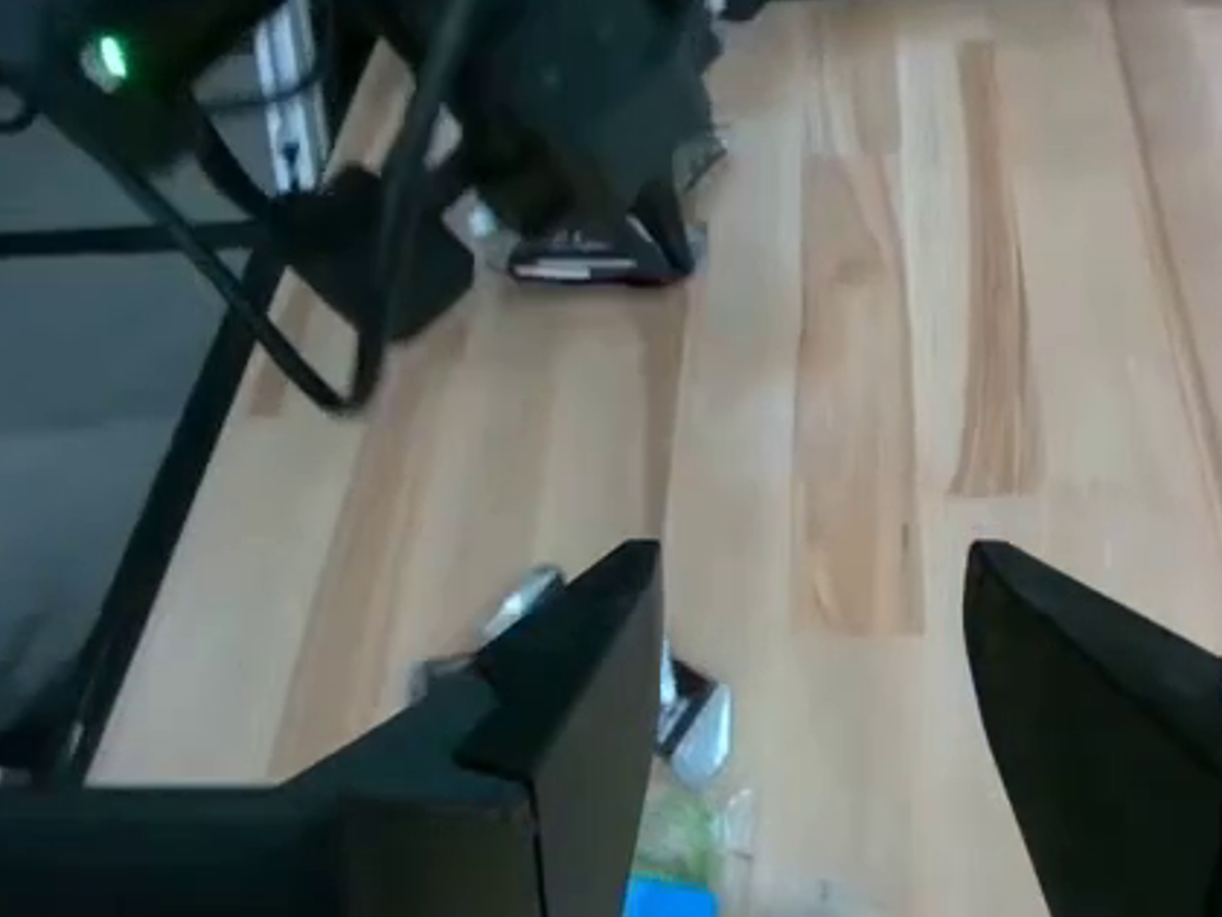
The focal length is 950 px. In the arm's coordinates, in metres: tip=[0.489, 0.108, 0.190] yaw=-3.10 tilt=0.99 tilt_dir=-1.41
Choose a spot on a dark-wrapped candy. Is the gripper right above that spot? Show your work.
Dark-wrapped candy: pixel (586, 260)
Going straight down, the gripper lands at: (904, 890)
Gap right in the picture: about -0.105 m
Gap up in the picture: about 0.233 m
Picture right, in the arm's axes = (cos(yaw), sin(yaw)) = (cos(-3.10), sin(-3.10)) = (-0.999, -0.042)
Picture up, in the arm's axes = (-sin(yaw), cos(yaw)) = (0.042, -0.999)
Move = gap right * picture right + gap up * picture up = -0.105 * (-0.999, -0.042) + 0.233 * (0.042, -0.999) = (0.115, -0.228) m
Target = tip + move = (0.489, 0.108) + (0.115, -0.228) = (0.604, -0.120) m
Distance to move = sqrt(0.115^2 + (-0.228)^2) = 0.255 m
Lined up (within 0.02 m)? 0.255 >= 0.02, so no
